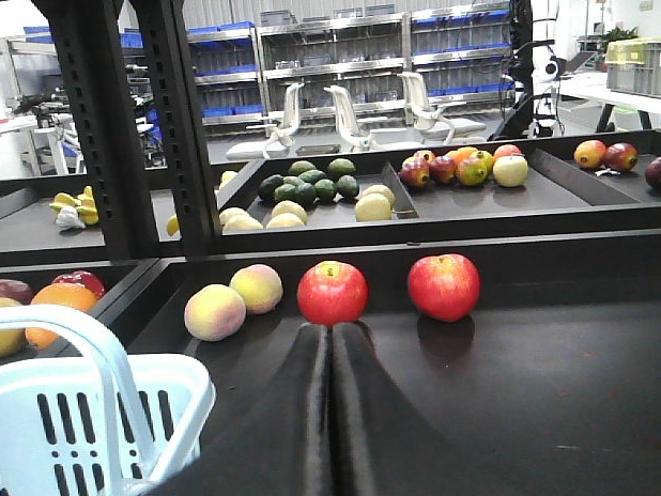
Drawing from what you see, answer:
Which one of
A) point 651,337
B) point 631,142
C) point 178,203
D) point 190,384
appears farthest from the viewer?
point 631,142

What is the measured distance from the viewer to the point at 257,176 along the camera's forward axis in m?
1.48

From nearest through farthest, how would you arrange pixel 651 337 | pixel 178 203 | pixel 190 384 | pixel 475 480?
pixel 475 480 → pixel 190 384 → pixel 651 337 → pixel 178 203

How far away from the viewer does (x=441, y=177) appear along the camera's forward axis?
1.40 metres

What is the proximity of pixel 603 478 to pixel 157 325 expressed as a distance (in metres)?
0.57

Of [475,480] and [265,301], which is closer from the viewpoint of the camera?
[475,480]

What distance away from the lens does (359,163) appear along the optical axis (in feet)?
5.22

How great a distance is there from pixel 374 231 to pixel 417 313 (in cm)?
20.8

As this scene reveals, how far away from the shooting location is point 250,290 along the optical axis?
2.544 ft

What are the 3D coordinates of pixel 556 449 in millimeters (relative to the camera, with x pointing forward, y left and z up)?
(494, -206, -184)

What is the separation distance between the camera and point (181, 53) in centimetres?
80.6

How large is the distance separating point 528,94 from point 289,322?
1867 millimetres

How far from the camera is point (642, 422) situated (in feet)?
1.69

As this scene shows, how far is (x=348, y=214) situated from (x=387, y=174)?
284 millimetres

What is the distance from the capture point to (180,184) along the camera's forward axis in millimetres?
848

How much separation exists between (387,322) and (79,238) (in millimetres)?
853

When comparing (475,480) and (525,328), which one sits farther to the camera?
(525,328)

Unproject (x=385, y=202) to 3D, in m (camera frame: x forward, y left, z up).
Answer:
(1.066, -0.110, 0.092)

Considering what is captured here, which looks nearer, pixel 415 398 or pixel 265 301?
pixel 415 398

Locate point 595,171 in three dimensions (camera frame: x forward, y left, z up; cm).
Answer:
(139.5, -69.2, 20.1)

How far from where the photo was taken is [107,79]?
0.83m

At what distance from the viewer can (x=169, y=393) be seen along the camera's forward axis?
0.41 m

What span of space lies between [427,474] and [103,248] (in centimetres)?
101.1
